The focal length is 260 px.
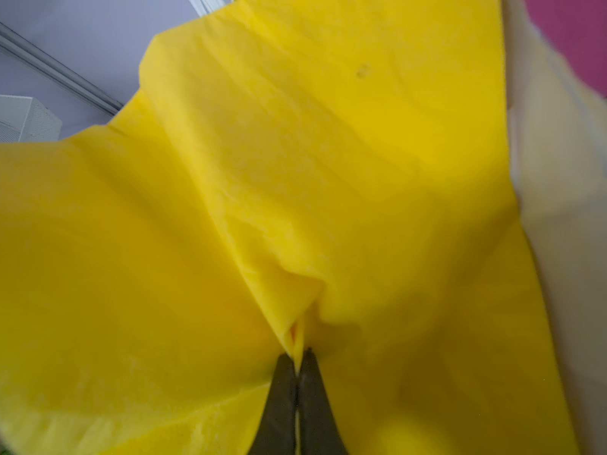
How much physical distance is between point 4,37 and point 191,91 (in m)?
0.719

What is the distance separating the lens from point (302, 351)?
0.303 ft

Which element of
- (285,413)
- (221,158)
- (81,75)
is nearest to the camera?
(285,413)

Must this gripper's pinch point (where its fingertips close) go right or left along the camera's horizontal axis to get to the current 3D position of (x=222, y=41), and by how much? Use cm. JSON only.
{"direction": "left", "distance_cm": 2.9}

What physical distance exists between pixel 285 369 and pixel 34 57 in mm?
799

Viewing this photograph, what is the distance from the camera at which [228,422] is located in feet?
0.328

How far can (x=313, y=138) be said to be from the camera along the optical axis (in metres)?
0.096

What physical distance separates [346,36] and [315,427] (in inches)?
4.67

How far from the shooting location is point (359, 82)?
0.319ft

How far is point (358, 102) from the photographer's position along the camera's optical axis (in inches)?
3.86

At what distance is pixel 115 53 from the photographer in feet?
1.715

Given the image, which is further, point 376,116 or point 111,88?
point 111,88

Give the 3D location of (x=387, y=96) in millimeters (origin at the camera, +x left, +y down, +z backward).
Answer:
(-31, -46, -96)

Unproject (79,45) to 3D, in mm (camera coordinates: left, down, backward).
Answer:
(468, -355, -505)

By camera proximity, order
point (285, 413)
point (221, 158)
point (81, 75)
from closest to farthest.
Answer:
point (285, 413), point (221, 158), point (81, 75)

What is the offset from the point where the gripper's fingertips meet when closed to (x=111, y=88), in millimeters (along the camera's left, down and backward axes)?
(476, -373, -516)

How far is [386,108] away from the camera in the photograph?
0.316 feet

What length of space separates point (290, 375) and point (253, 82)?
10.0 cm

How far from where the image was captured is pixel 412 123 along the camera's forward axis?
0.311 feet

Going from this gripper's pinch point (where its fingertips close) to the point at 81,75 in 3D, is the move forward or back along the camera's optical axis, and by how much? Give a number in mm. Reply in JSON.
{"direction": "forward", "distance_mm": 479}

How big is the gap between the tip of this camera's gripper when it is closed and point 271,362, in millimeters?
13

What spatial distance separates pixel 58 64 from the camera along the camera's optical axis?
21.34 inches

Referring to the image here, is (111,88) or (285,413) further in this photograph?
(111,88)

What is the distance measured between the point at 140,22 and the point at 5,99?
0.254 m

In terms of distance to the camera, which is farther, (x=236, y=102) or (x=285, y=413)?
(x=236, y=102)

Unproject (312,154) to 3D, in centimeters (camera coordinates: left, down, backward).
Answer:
(-0.3, -2.6, -9.5)

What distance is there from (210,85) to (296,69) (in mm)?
35
